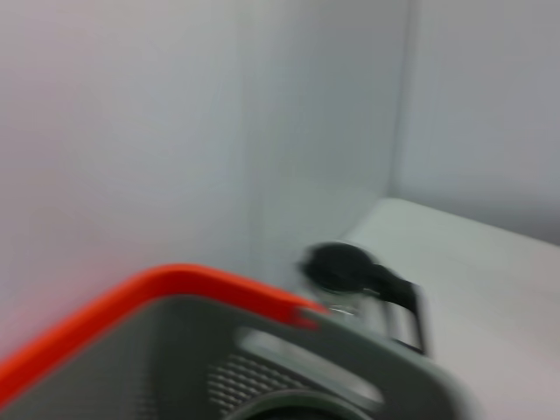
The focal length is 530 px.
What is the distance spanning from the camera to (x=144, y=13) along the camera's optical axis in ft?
1.231

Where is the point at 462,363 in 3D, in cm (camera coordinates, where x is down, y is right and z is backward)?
(16.3, 20.4, -58.4)

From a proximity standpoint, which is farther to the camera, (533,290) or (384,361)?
(533,290)

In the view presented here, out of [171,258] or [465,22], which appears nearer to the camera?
[171,258]

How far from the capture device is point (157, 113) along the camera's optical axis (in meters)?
0.411

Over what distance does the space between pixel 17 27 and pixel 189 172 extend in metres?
0.187

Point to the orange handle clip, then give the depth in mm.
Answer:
(157, 293), 415 mm

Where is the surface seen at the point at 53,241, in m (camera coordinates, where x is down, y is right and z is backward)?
(0.018, -0.149, -0.363)

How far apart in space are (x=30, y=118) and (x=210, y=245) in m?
0.228

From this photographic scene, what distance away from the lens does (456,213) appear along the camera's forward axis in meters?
0.873

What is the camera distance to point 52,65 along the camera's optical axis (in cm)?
32.7

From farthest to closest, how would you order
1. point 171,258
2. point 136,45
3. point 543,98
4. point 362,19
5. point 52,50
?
point 543,98 > point 362,19 > point 171,258 > point 136,45 > point 52,50

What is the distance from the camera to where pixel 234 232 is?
546mm

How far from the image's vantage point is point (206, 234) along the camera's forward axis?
0.508 meters

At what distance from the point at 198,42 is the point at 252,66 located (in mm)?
78

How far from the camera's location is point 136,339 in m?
0.416

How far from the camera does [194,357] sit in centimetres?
44.8

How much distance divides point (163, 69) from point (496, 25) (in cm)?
51.7
